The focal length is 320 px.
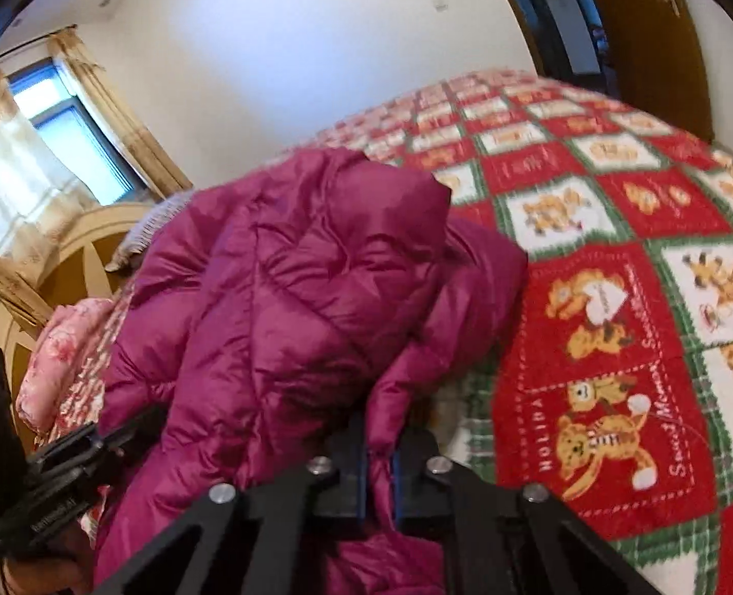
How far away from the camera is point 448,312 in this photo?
115 mm

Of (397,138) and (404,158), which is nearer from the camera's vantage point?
(404,158)

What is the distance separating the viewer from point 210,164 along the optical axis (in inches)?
82.82

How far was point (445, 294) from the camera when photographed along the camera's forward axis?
0.118 metres

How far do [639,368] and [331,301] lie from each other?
0.428 feet

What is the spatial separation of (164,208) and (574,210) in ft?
5.689

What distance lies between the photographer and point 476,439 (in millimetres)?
114

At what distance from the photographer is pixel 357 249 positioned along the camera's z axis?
11.3cm

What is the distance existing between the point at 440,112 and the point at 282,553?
67.7 cm

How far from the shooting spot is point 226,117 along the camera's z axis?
185.8cm

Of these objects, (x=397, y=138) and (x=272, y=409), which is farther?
(x=397, y=138)

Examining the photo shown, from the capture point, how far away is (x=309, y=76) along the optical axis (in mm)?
1677

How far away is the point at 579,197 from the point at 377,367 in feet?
0.663

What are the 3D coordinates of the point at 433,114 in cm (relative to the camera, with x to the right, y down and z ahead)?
(13.2, -37.5, 55.2)

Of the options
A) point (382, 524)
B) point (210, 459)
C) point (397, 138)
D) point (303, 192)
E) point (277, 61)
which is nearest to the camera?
point (382, 524)

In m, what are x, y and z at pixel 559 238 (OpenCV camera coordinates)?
(0.122, -0.040, 0.171)

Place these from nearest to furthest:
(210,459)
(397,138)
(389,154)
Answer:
(210,459) < (389,154) < (397,138)

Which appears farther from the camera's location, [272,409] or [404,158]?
[404,158]

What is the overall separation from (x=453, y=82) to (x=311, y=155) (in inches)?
37.15

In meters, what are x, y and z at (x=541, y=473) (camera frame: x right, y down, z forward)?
(0.065, 0.064, 0.090)

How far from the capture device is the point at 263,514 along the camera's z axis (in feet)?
0.192

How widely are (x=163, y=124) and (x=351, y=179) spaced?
8.228 ft

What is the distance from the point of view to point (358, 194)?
0.117 meters
